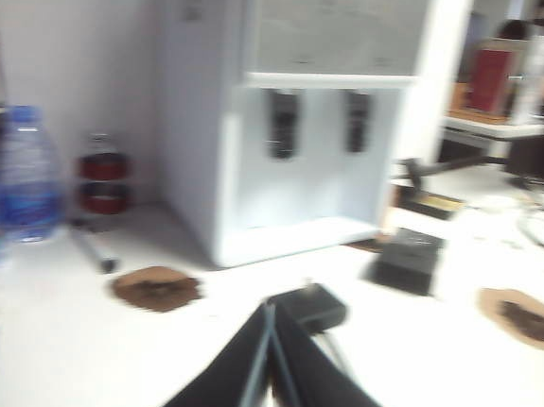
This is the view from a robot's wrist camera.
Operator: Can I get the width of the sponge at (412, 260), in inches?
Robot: Looks like 2.4 inches.
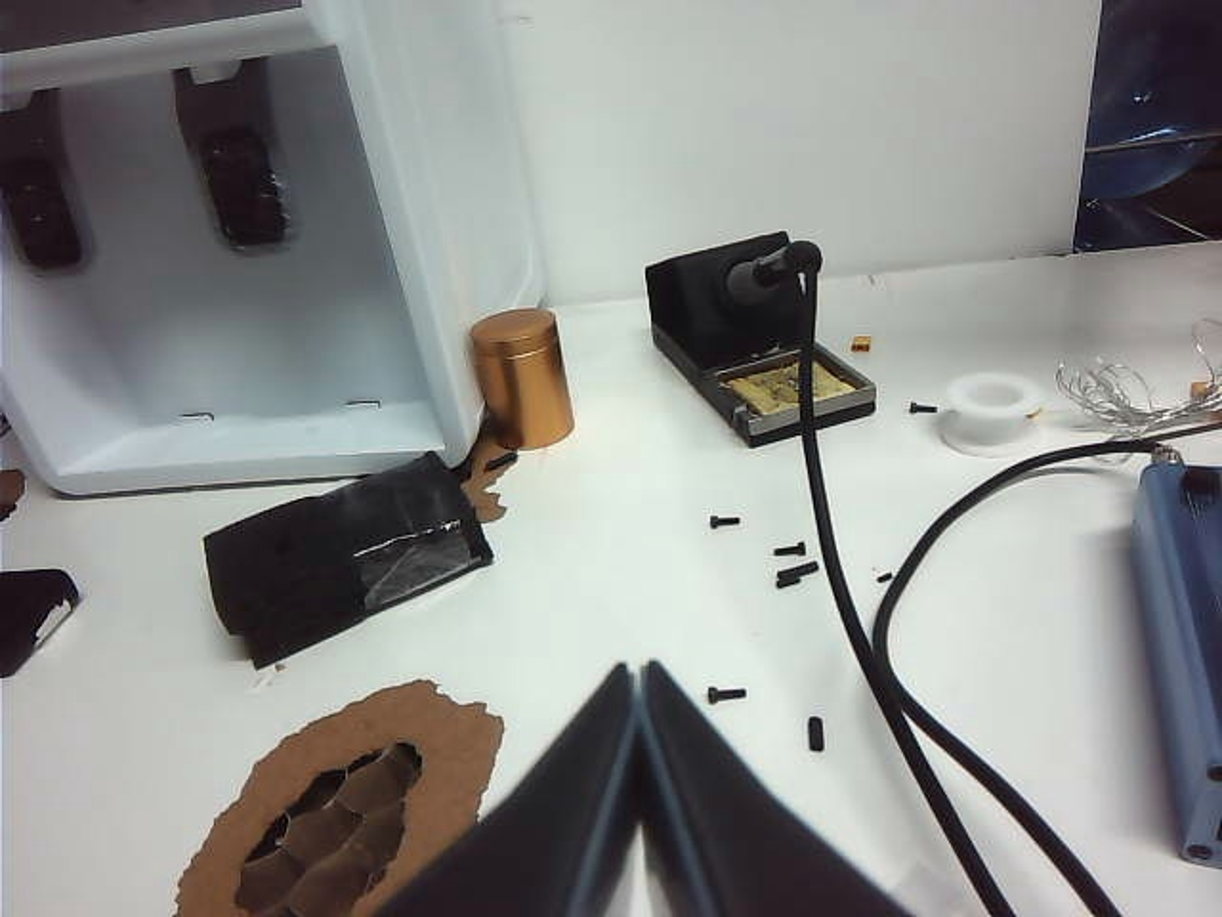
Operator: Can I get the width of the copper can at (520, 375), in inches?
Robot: Looks like 1.7 inches.
